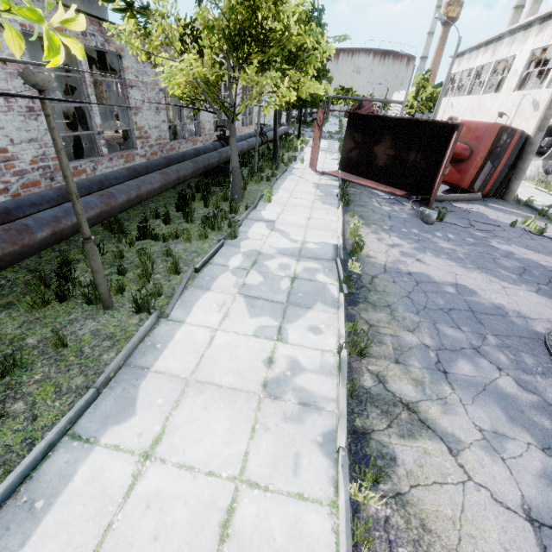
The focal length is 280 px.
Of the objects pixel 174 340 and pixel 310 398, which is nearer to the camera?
pixel 310 398

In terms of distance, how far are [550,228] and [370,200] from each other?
6.69 metres

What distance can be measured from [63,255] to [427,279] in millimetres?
8343

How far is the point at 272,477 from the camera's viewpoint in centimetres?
285

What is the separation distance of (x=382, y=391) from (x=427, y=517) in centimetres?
137

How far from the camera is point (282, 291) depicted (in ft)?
18.6

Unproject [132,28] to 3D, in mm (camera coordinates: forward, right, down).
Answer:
(7824, -4071, -7005)

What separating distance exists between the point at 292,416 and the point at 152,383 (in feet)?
6.19

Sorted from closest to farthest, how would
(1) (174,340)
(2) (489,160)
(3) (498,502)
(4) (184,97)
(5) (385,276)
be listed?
(3) (498,502)
(1) (174,340)
(5) (385,276)
(4) (184,97)
(2) (489,160)

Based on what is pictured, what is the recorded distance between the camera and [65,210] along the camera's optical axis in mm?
5125

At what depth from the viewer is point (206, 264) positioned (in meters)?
6.33

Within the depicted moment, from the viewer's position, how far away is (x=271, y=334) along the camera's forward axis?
4.59 m

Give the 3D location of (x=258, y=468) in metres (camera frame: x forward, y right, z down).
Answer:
(2.90, -0.19, 2.03)

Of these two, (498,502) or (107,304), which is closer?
(498,502)

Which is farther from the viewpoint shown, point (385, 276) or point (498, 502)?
point (385, 276)

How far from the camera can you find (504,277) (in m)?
6.93

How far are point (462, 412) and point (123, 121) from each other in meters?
31.6

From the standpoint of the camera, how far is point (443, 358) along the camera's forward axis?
175 inches

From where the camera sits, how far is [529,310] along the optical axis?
576cm

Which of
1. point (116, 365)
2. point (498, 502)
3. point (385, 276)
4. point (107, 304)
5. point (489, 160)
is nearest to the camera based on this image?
point (498, 502)

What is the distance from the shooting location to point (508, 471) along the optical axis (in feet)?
10.1

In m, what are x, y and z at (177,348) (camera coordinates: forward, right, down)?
(4.18, -1.49, 1.10)

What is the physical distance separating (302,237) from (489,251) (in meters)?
5.62
